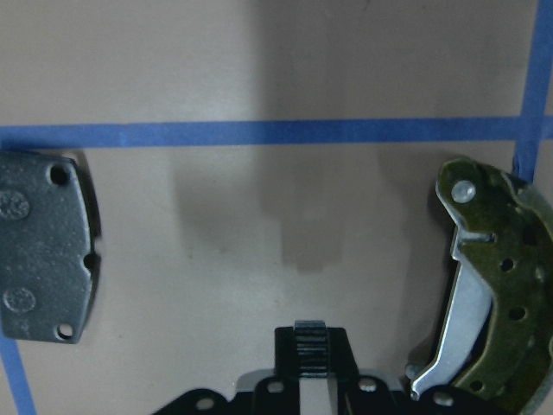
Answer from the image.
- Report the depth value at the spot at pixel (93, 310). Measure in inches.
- approximately 8.3 inches
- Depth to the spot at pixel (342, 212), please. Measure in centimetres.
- approximately 19.4 centimetres
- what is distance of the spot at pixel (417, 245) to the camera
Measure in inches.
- approximately 7.9 inches
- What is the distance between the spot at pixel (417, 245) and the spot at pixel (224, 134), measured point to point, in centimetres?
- approximately 10.8 centimetres
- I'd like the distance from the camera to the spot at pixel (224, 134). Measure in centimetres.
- approximately 18.1 centimetres
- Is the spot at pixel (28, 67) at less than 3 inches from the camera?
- no
